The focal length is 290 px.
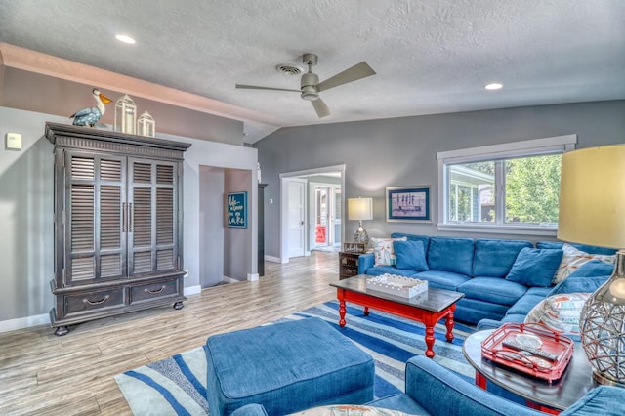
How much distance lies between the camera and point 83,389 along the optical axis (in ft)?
7.00

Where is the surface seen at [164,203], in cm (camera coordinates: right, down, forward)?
(-183, -5, 365)

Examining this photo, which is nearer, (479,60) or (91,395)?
(91,395)

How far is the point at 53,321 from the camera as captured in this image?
3000 mm

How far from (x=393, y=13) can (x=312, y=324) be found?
85.9 inches

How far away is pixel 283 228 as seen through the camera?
702 centimetres

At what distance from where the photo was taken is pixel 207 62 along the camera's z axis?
2928 mm

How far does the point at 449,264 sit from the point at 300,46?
312cm

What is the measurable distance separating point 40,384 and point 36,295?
1525 mm

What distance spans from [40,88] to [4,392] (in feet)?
10.6

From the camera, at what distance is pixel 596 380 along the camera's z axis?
115cm

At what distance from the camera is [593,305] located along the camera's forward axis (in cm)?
114

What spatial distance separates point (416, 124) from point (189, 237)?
390 cm

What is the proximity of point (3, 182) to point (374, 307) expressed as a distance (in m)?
4.07

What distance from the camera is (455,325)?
3.20m

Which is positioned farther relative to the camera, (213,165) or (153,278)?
(213,165)

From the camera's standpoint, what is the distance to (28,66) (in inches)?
131

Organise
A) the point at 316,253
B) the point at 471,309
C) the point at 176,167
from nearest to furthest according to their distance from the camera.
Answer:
the point at 471,309 → the point at 176,167 → the point at 316,253

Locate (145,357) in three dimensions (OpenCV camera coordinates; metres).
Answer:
(-1.44, 1.30, 2.56)

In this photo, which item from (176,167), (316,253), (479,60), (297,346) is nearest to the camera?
(297,346)

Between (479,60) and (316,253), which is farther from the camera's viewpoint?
(316,253)

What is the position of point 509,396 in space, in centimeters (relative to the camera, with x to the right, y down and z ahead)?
(110, 106, 165)

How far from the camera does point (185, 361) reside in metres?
2.47
